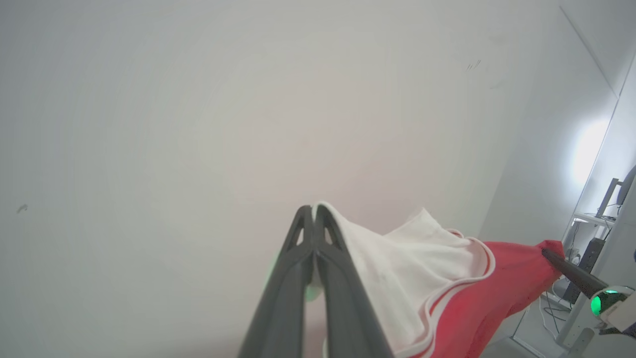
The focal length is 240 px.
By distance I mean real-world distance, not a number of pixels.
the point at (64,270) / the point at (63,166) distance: 142 millimeters
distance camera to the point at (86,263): 313 millimeters
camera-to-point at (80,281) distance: 312 millimeters
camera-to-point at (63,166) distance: 293 millimeters
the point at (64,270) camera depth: 306 millimeters
